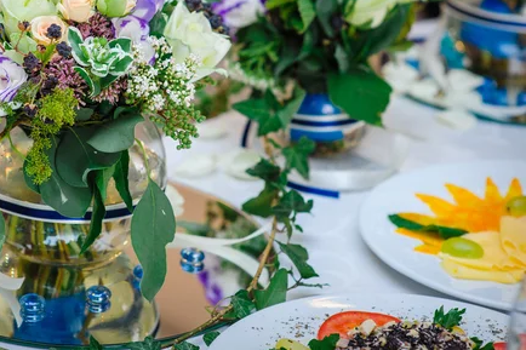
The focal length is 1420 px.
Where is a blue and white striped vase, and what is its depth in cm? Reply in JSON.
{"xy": [325, 126], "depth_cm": 158.8}
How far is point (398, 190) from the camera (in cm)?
151.3
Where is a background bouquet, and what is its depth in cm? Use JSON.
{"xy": [322, 6], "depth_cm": 150.4}
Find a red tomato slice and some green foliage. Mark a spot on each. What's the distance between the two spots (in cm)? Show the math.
Red tomato slice: pixel (350, 322), depth ≈ 123.2 cm
Green foliage: pixel (153, 237), depth ≈ 123.5 cm
Gap across the image ≈ 18.6 cm
Depth gap = 123.5 − 123.2 = 0.3 cm
Total distance = √(gap across the image² + depth gap²) = √(18.6² + 0.3²) = 18.6 cm
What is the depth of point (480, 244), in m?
1.400
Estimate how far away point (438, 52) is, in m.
1.904
